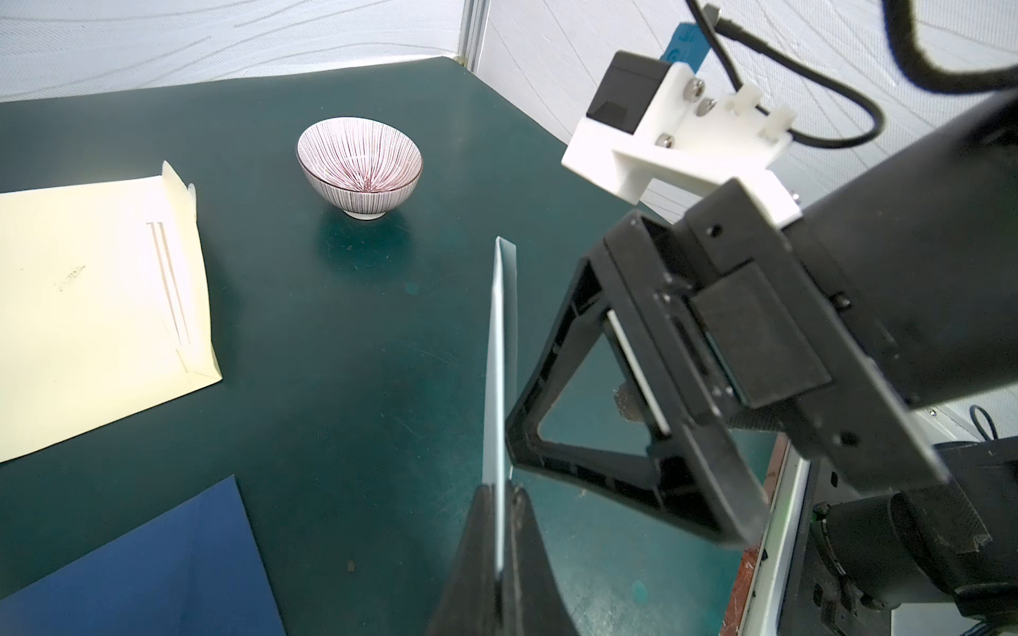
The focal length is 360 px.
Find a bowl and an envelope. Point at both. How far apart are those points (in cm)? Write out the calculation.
Bowl: at (362, 164), depth: about 38.0 cm
Envelope: at (104, 290), depth: about 25.9 cm
Gap across the image: about 19.2 cm
Depth gap = 38.0 - 25.9 = 12.1 cm
Total distance = sqrt(gap across the image^2 + depth gap^2) = sqrt(19.2^2 + 12.1^2) = 22.7 cm
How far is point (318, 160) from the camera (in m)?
0.34
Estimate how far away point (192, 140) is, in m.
0.37
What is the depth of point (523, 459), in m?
0.14
